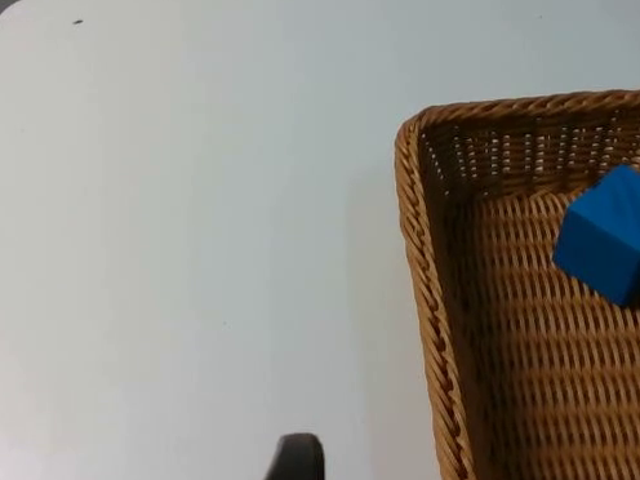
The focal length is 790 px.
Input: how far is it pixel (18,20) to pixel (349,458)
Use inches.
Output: 22.0 inches
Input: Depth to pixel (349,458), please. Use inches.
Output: 17.0 inches
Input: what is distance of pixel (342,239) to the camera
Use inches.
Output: 21.4 inches
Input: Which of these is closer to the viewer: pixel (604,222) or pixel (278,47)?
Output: pixel (604,222)
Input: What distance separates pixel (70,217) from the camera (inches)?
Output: 22.7 inches
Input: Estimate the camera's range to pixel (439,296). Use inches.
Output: 16.6 inches
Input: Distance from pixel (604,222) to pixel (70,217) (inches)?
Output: 14.3 inches
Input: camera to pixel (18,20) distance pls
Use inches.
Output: 30.1 inches
